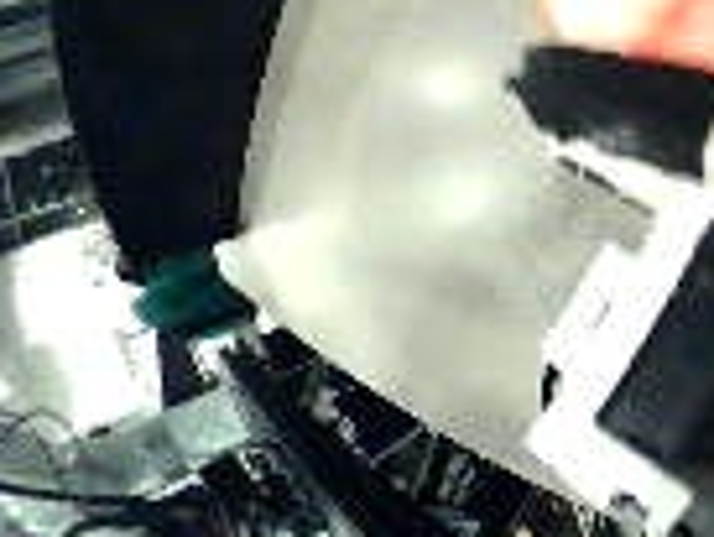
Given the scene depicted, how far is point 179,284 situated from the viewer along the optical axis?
225.9cm

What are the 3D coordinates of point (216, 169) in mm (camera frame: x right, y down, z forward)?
(-136, -88, 377)

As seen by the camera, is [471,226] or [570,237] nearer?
[570,237]

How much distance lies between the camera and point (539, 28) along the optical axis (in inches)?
3.40

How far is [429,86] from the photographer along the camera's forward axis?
0.132m

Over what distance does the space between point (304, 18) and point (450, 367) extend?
0.203 m

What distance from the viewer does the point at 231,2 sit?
0.703 ft

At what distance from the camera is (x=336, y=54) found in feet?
0.610

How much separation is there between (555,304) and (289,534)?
710 millimetres

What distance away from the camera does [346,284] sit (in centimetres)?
25.3

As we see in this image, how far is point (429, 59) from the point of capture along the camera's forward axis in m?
0.128

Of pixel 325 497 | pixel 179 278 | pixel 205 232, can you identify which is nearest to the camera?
pixel 325 497

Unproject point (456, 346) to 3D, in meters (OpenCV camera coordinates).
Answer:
(0.041, 0.035, 0.169)

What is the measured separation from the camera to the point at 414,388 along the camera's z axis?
0.222 meters

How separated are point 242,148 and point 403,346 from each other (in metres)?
0.252

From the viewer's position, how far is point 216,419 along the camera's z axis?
2.010ft

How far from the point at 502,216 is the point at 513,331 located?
44 mm

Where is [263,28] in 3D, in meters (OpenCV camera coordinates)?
(-0.073, -0.151, 0.244)

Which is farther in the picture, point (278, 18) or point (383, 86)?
point (278, 18)

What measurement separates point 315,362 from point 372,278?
428mm

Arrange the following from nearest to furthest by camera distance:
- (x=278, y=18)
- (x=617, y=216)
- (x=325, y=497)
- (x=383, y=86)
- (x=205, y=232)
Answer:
(x=617, y=216) < (x=383, y=86) < (x=278, y=18) < (x=325, y=497) < (x=205, y=232)

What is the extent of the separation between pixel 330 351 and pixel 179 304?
2159 mm

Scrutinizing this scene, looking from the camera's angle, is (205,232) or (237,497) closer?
(205,232)
